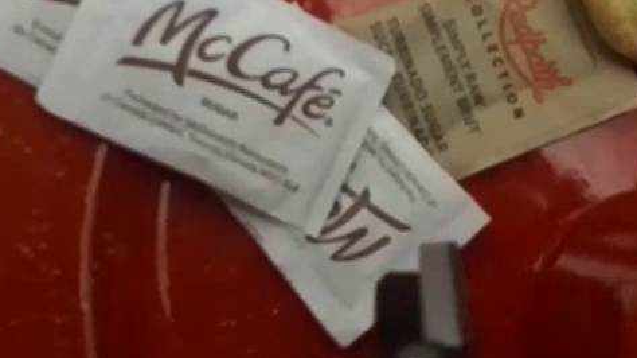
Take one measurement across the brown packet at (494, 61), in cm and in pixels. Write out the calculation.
Actual size ≈ 5.0 cm
Endpoints: (387, 106), (588, 23)
Size in pixels = sqrt((588 - 387)^2 + (106 - 23)^2) = 217 px
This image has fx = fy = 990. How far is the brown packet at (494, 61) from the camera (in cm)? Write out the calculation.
Distance from the camera = focal length * actual size / size in pixels = 990 * 5.0 / 217 = 22.8 cm
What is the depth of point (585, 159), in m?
0.23
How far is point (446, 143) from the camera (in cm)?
22.6
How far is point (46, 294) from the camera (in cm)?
20.7
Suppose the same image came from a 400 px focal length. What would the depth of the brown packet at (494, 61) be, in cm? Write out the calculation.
Distance from the camera = focal length * actual size / size in pixels = 400 * 5.0 / 217 = 9.2 cm
